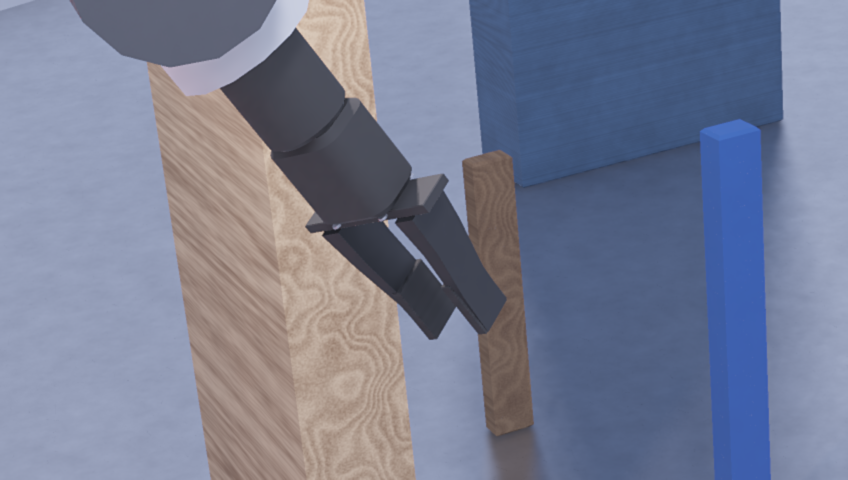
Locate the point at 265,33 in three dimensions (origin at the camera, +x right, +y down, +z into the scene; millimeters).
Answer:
(-74, -97, 938)

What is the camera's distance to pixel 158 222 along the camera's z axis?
3692mm

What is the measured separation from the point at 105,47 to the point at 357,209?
3873mm

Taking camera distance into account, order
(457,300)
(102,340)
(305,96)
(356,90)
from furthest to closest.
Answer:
(102,340) → (356,90) → (457,300) → (305,96)

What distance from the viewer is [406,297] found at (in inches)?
41.53

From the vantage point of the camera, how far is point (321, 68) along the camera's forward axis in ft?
3.214

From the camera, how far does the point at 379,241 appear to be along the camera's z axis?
3.457 feet

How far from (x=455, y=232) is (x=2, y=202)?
296.5cm

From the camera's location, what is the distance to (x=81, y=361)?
316.8 cm

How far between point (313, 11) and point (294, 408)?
1.301ft

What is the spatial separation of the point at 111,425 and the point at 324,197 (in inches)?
79.22

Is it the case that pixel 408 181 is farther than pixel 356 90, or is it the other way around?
pixel 356 90

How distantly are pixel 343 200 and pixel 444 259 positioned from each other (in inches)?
2.37

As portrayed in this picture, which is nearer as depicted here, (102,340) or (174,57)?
(174,57)

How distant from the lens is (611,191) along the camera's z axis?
362.5 centimetres

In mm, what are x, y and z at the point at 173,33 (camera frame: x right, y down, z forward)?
(-113, -93, 906)

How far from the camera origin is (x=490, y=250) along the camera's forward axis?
2.704 m

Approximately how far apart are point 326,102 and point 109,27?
0.415 ft

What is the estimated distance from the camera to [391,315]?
6.428 ft

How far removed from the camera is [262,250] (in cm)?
192.5

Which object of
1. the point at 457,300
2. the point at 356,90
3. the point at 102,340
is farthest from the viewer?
the point at 102,340

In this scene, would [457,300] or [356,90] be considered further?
[356,90]

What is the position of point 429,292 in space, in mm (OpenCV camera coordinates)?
(3, 28, 1068)
